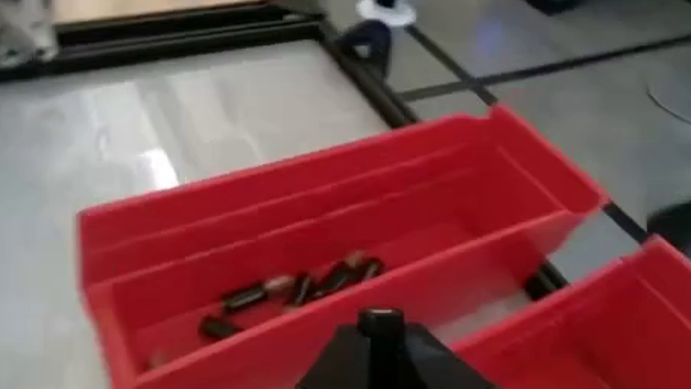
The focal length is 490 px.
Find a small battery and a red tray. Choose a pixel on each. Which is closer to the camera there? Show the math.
Small battery: at (248, 295), depth ~ 32.9 cm
Red tray: at (450, 195), depth ~ 38.2 cm
Comparison: 32.9 < 38.2
Answer: small battery
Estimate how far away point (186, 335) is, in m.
0.32
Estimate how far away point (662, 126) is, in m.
2.21
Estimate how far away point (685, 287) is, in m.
0.27
